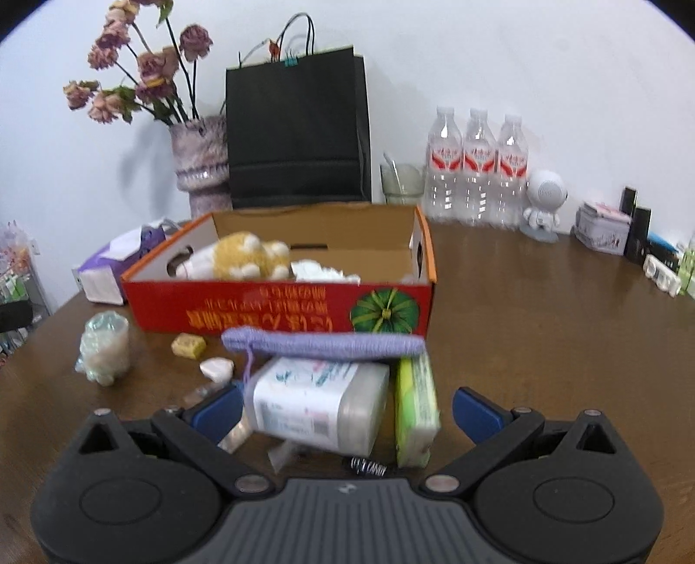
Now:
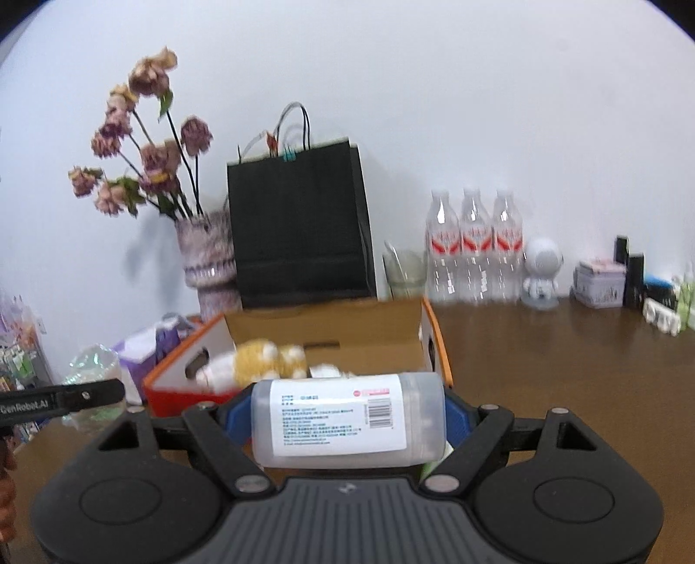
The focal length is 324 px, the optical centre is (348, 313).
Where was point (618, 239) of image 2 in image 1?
[626, 189]
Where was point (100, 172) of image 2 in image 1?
[96, 84]
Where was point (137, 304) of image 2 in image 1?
[130, 214]
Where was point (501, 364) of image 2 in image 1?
[491, 282]
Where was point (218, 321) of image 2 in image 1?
[205, 220]
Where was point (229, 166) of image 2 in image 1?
[228, 70]
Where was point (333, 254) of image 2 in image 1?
[329, 157]
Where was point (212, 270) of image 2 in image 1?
[204, 173]
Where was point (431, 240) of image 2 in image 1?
[432, 154]
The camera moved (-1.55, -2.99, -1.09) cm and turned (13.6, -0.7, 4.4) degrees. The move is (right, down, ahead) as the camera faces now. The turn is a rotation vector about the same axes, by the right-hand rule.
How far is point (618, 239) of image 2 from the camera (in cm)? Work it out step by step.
Same point in image 1: (626, 189)
Lens distortion: too large to triangulate
Estimated depth ≈ 50.9 cm
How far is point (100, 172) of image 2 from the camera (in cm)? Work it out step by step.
Same point in image 1: (96, 84)
Lens distortion: too large to triangulate
Estimated depth ≈ 50.0 cm
